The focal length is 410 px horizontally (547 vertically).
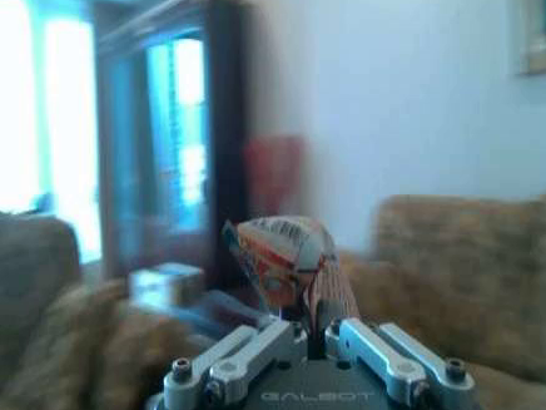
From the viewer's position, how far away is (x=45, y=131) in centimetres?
366.4

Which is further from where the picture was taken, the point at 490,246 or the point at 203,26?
the point at 203,26

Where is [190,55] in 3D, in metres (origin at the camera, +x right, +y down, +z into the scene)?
(-0.588, -0.805, 2.906)

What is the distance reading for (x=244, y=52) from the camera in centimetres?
302.9

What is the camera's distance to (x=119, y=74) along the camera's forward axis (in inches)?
146.12

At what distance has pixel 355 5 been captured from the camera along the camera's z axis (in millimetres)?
2426

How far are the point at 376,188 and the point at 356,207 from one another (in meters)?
0.163

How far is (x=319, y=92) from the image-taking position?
8.639 ft

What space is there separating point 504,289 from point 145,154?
9.044ft

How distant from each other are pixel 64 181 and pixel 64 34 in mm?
1018

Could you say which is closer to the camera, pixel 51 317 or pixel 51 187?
pixel 51 317

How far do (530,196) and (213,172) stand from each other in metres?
1.881

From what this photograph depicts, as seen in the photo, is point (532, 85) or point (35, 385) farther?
point (532, 85)

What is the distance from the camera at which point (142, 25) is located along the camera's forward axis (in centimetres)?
326.9

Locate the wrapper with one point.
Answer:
[286, 256]

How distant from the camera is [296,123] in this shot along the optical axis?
9.147 feet

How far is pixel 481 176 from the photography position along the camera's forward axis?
1972mm

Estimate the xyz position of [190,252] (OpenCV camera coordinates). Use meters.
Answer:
(-0.598, 0.257, 3.010)
